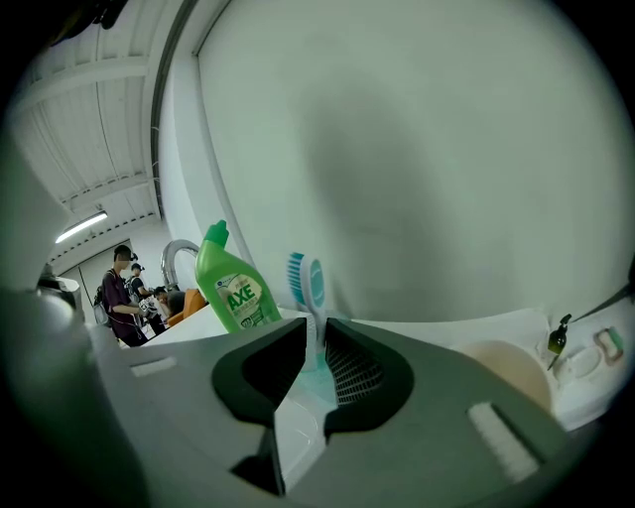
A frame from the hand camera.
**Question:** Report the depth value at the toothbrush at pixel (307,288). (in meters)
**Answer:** Roughly 0.101m

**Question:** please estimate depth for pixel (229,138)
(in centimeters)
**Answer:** Roughly 45.9cm

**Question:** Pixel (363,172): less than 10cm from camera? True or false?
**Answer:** False

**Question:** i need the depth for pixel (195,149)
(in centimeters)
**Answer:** Roughly 49.3cm

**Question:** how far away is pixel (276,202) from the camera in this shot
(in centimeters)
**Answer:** Roughly 44.1cm

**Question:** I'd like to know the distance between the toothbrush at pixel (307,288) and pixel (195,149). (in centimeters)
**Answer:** Roughly 83.2cm

